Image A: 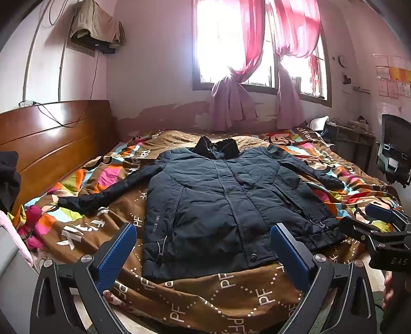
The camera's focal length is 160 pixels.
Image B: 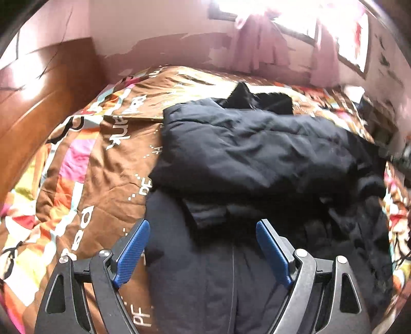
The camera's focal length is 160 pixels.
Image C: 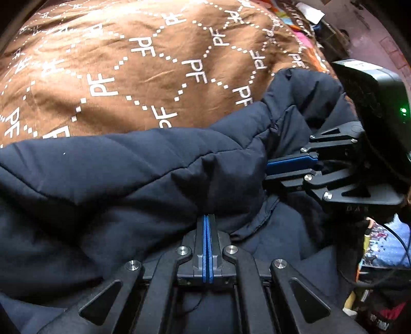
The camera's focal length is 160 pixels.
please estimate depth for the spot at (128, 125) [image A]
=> Estimated at 60 in.
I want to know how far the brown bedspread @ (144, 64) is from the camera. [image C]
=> Estimated at 5 in.
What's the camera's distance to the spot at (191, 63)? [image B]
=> Roughly 37 in.
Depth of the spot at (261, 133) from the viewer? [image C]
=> That's 5 in.
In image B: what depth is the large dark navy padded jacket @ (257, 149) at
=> 8 in from the camera.
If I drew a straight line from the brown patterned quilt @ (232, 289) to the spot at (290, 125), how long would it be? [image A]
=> Approximately 69 in.
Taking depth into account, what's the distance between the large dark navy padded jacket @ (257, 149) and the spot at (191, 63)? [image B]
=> My estimate is 44 in.
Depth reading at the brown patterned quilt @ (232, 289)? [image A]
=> The brown patterned quilt @ (232, 289) sits about 9 in away.
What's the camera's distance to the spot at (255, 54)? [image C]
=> About 7 in from the camera.
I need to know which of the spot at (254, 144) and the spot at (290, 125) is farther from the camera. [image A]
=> The spot at (290, 125) lies farther out.
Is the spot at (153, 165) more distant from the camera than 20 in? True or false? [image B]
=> False.
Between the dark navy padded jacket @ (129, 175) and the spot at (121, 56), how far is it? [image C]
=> Looks like 5 in.
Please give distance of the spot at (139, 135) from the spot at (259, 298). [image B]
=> Close to 16 in.
